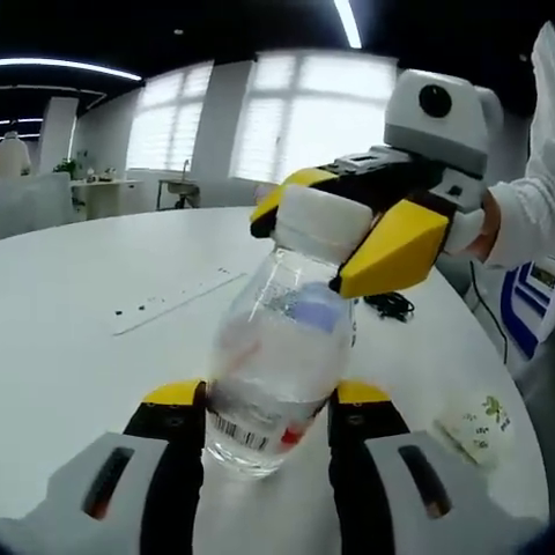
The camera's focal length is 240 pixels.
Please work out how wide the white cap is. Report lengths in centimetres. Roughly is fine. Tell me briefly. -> 3cm
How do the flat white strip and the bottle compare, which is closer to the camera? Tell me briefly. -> The bottle is in front.
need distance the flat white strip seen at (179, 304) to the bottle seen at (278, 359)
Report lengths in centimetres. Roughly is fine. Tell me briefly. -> They're about 28cm apart.
